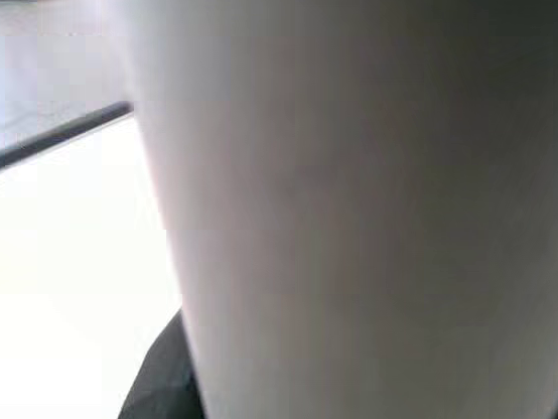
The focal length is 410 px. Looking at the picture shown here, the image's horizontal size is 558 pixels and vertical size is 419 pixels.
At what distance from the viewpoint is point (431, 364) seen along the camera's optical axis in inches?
1.97

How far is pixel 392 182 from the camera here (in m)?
0.04

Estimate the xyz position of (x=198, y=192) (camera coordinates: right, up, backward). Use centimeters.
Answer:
(-1.0, 0.2, -5.1)

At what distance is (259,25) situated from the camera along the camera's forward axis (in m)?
0.04

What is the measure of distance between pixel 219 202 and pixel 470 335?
0.03 m

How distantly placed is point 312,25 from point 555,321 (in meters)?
0.05

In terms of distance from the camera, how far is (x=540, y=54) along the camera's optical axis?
0.04 m

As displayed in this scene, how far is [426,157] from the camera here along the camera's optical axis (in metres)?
0.04

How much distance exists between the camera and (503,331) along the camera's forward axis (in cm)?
4.9

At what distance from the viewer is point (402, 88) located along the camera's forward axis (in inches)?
1.46

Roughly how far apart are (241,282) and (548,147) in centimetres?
3.8

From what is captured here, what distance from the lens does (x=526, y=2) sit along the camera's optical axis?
0.03 metres

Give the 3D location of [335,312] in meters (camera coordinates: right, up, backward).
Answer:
(0.007, -0.012, -0.049)

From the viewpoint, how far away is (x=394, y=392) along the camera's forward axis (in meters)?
0.05

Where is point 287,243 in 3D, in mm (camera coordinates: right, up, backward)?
(1, -4, -47)

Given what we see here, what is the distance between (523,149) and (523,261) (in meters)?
0.01
